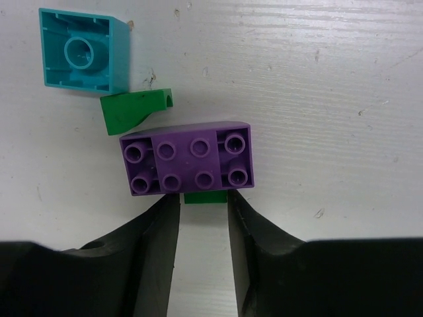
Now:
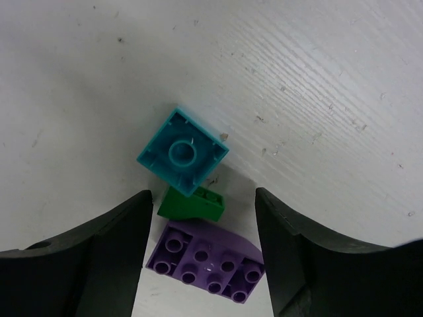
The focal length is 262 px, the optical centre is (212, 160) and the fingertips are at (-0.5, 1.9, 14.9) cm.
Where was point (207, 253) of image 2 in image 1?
[171, 145]
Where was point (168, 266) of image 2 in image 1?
[144, 179]
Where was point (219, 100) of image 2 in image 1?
out of view
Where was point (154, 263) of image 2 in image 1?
[131, 184]
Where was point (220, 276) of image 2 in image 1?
[202, 163]
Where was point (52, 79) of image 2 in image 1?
out of view
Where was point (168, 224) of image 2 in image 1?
[122, 138]
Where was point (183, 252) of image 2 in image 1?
[153, 160]
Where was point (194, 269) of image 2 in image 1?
[172, 170]
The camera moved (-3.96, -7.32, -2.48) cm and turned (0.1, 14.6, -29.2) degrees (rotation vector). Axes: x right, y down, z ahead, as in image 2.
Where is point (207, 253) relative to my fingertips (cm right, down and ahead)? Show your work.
Match in image 1: (171, 145)
Lens distortion: small
Without the rotation = (171, 145) rotated by (-0.1, -14.6, 29.2) degrees = (115, 108)
Disparity in y = 108 - 253 = -145 px
Pixels from centre = 108 - 160 = -52 px
Depth = (focal length * move down - pixels from centre * move ahead) / disparity = (262 * (-7.32) - (-52) * (-2.48)) / (-145) = (-1917.84 - 128.96) / (-145) = -2046.8 / (-145) = 14.1 cm
Right of the camera = (x - centre x) * depth / focal length = (207 - 212) * 14.1 / 262 = -0.3 cm
Down from the camera = (y - centre y) * depth / focal length = (253 - 160) * 14.1 / 262 = 5.0 cm
Offset = (right, down, depth) - fingertips = (-0.3, 5.0, 14.1) - (-0.5, 1.9, 14.9) = (0.2, 3.1, -0.8) cm
Between the fingers? maybe
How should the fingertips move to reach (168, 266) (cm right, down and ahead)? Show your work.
Match in image 1: (144, 179)
Lens distortion: small
Without the rotation = (144, 179) rotated by (-0.1, -14.6, 29.2) degrees = (68, 124)
Disparity in y = 124 - 266 = -142 px
Pixels from centre = 124 - 160 = -36 px
Depth = (focal length * move down - pixels from centre * move ahead) / disparity = (262 * (-7.32) - (-36) * (-2.48)) / (-142) = (-1917.84 - 89.28) / (-142) = -2007.12 / (-142) = 14.1 cm
Right of the camera = (x - centre x) * depth / focal length = (168 - 212) * 14.1 / 262 = -2.4 cm
Down from the camera = (y - centre y) * depth / focal length = (266 - 160) * 14.1 / 262 = 5.7 cm
Offset = (right, down, depth) - fingertips = (-2.4, 5.7, 14.1) - (-0.5, 1.9, 14.9) = (-1.9, 3.8, -0.8) cm
Between the fingers? no
